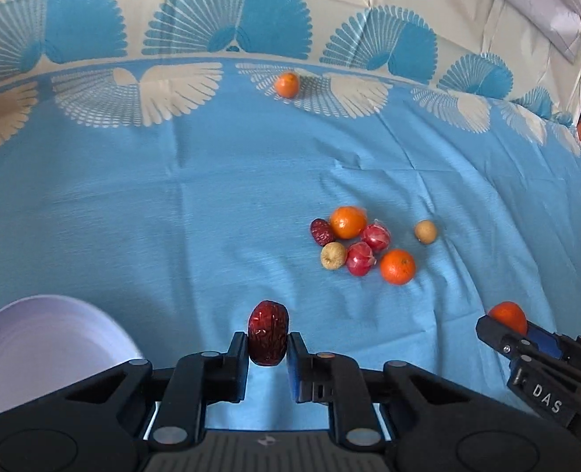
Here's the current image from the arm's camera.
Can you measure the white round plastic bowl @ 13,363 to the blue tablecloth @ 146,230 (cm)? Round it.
19
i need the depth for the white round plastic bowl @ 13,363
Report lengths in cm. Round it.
19
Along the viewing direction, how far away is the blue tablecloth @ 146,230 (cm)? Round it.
31
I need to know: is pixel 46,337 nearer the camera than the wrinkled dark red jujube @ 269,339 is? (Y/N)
N
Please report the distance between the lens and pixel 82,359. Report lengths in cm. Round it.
22
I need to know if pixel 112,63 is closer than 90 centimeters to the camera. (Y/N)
Y
